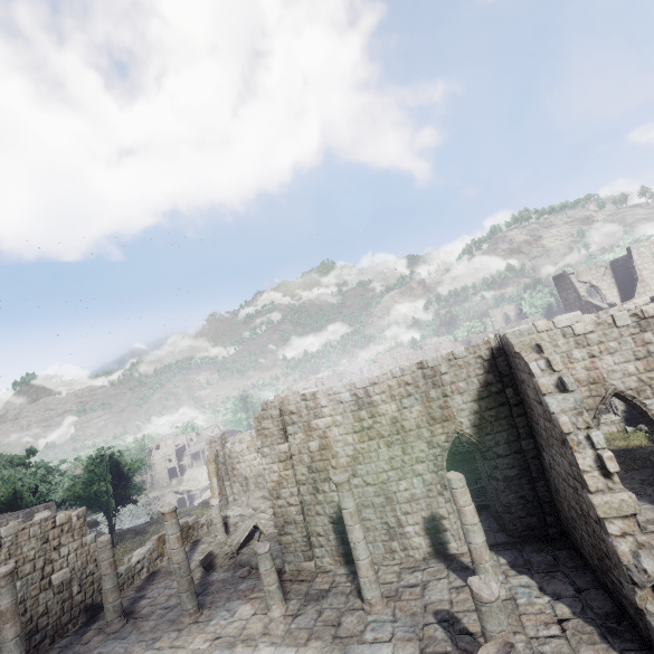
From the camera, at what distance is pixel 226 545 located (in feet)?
57.0

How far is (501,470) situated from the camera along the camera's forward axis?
1294cm

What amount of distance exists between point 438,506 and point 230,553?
412 inches

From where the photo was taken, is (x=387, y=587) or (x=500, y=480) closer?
(x=387, y=587)

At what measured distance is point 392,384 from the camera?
47.1 feet

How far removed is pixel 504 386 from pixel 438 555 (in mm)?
6652

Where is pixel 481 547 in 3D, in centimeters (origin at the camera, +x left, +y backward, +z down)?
(-435, -1024, 626)

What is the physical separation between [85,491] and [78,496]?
23.8 inches

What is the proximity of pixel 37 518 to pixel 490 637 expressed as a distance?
1705cm

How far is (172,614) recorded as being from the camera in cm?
1366

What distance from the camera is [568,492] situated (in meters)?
9.64

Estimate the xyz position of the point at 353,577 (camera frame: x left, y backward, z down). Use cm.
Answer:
(-97, -1317, 923)

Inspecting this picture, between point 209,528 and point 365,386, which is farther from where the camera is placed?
point 209,528

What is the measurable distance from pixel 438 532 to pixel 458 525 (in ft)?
2.55

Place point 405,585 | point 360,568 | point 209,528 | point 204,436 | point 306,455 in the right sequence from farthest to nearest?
1. point 204,436
2. point 209,528
3. point 306,455
4. point 405,585
5. point 360,568

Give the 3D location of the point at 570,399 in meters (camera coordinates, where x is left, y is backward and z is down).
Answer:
(-5.72, -8.55, 1.73)

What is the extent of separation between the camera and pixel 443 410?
1369 cm

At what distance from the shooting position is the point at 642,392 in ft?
39.4

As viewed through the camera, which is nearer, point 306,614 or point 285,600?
point 306,614

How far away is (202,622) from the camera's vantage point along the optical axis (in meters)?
12.6

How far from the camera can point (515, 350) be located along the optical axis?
33.5ft

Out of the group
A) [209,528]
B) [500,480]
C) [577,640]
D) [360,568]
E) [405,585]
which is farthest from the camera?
[209,528]

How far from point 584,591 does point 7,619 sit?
16.6 meters
